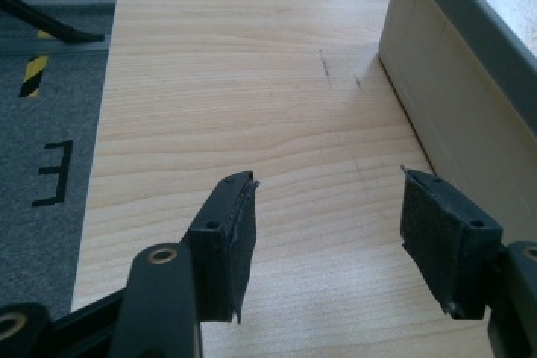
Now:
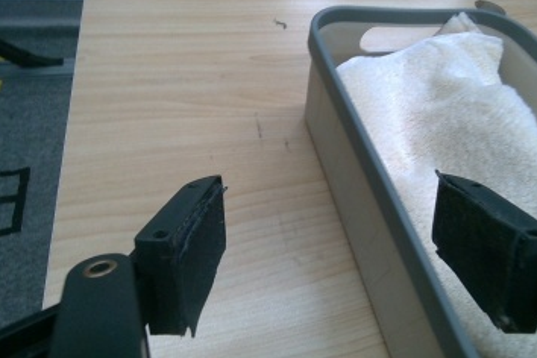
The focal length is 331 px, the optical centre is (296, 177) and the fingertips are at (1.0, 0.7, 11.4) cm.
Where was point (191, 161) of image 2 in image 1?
[248, 97]
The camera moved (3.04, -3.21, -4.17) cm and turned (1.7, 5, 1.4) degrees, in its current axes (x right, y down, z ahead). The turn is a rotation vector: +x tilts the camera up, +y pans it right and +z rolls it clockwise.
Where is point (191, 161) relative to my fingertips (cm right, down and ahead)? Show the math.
Same point in image 1: (248, 97)
Lens distortion: small
Corrected for the turn = (248, 97) rotated by (-1.7, -5, -1.4) degrees = (217, 108)
Disparity in y = 108 − 161 = -53 px
Pixels from centre = 108 − 177 = -69 px
Depth = (focal length × move down − pixels from centre × move ahead) ÷ disparity = (331 × (-3.21) − (-69) × (-4.17)) ÷ (-53) = (-1062.51 − 287.73) ÷ (-53) = -1350.24 ÷ (-53) = 25.5 cm
Right of the camera = (x − centre x) × depth ÷ focal length = (191 − 296) × 25.5 ÷ 331 = -8.1 cm
Down from the camera = (y − centre y) × depth ÷ focal length = (161 − 177) × 25.5 ÷ 331 = -1.2 cm
Offset = (right, down, depth) − fingertips = (-8.1, -1.2, 25.5) − (1.0, 0.7, 11.4) = (-9.1, -1.9, 14.1) cm
Between the fingers? no
